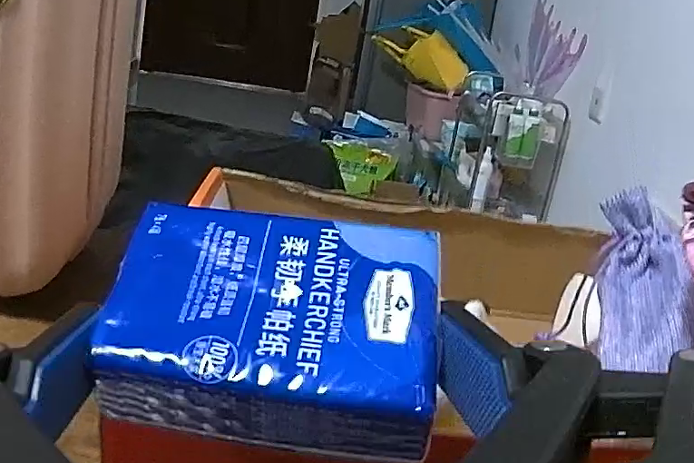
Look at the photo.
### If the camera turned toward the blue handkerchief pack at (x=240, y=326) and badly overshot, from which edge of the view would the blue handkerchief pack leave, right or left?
Right

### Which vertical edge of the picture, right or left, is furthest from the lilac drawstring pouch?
Left

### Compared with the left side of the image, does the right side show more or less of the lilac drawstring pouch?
More

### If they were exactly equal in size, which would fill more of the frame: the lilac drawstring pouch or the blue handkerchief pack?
The blue handkerchief pack

